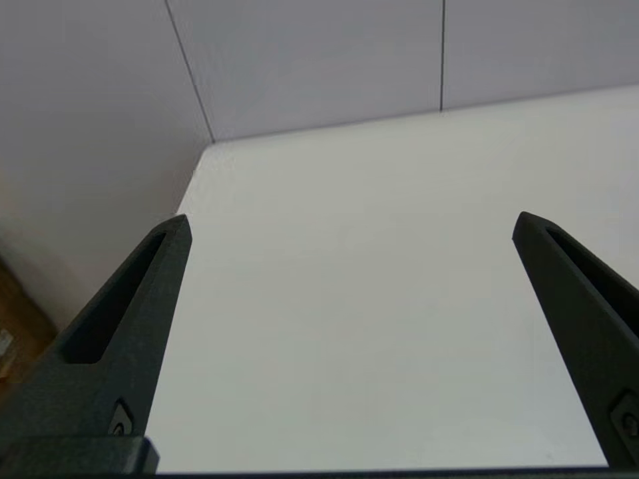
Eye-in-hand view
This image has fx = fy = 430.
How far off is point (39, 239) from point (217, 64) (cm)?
58.7 cm
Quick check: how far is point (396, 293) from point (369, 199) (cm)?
17.0 cm
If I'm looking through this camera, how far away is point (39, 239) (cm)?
94.2 cm
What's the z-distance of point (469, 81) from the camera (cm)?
70.3 cm
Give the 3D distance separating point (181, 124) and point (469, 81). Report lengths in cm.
49.4 cm
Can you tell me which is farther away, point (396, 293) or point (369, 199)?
point (369, 199)
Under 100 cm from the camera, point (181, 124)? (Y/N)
Y
